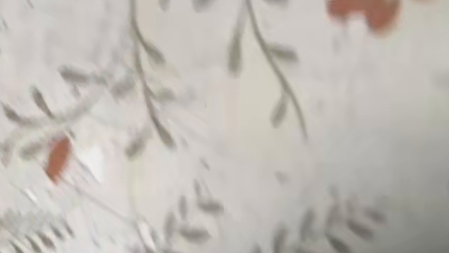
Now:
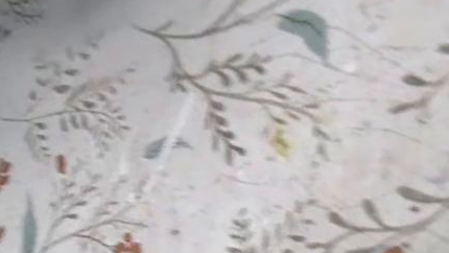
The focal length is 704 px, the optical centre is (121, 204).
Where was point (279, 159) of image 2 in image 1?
out of view
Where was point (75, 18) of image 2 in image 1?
out of view
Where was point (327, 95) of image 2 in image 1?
out of view
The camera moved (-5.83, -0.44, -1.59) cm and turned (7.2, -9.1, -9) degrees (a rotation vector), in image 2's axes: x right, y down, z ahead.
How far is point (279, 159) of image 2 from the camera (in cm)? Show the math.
Match in image 1: out of view, so can't triangulate
Estimated depth ≈ 22.0 cm
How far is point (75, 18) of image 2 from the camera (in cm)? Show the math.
Match in image 1: out of view, so can't triangulate
Estimated depth ≈ 32.6 cm
